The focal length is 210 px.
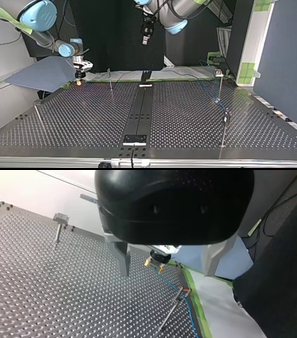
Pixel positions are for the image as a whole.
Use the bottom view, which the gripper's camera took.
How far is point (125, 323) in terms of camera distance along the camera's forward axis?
1.979 ft

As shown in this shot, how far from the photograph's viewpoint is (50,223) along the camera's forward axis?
2.820 feet

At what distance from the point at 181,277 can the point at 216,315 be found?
0.220 m

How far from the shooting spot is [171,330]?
2.162ft

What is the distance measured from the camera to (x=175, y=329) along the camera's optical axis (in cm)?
67.3

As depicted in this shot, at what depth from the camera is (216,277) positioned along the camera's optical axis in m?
1.137

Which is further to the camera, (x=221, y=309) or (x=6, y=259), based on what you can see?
(x=221, y=309)

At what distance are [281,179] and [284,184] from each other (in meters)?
0.034

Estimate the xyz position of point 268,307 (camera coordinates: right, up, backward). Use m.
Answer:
(0.511, -0.201, -0.928)

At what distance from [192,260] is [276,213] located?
617 mm

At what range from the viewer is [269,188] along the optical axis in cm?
131.4

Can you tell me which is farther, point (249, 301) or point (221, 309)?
point (249, 301)

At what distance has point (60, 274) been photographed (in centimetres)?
65.1

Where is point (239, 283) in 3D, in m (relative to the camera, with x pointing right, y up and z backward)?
(0.463, -0.118, -1.119)

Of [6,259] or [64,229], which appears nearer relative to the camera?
[6,259]

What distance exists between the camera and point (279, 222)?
124.8 cm

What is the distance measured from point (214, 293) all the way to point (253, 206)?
74.8cm
